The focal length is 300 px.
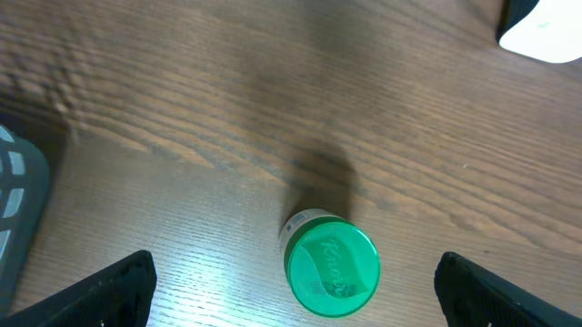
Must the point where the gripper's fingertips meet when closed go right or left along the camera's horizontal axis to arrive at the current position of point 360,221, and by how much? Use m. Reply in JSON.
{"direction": "right", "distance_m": 0.067}

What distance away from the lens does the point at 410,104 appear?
30.2 centimetres

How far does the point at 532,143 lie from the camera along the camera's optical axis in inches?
12.41

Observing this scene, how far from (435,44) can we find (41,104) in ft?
1.265

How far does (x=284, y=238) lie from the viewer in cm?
25.1

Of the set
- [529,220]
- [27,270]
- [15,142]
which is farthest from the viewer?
[529,220]

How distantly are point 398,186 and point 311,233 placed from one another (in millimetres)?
137

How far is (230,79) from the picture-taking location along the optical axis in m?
0.283

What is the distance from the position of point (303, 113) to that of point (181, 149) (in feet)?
0.396

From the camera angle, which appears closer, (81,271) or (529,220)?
(81,271)

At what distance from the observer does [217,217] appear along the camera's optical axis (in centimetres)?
27.6

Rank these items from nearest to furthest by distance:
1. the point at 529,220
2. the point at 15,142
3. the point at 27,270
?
the point at 15,142, the point at 27,270, the point at 529,220

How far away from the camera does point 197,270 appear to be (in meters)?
0.271

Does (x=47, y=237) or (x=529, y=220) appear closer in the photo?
(x=47, y=237)

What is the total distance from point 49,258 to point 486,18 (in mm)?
491

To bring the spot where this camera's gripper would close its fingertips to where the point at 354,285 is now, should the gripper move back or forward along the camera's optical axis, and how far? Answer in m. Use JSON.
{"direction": "forward", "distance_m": 0.107}

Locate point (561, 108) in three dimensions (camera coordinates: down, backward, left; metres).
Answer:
(-0.061, -0.321, -0.295)

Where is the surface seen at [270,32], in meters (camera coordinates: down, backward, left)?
(-0.130, -0.290, 0.022)

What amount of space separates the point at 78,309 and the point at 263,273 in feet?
0.735

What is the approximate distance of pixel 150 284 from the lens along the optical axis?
0.328ft

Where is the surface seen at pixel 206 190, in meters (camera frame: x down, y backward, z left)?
(0.025, -0.276, 0.080)

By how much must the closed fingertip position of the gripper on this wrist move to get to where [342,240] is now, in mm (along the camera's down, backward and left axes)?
(19, -107, -35)

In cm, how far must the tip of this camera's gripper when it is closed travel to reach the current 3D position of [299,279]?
11.1

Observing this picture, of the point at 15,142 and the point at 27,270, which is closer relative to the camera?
the point at 15,142

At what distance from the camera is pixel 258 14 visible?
290mm

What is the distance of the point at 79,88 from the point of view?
0.878ft

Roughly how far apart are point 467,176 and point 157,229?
1.022 ft
